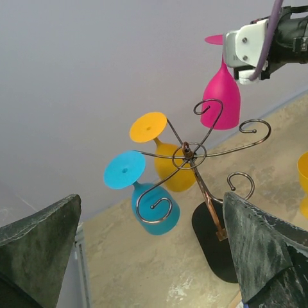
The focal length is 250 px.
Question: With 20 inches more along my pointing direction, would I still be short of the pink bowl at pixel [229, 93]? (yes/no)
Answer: no

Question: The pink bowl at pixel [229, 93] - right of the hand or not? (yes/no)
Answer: yes

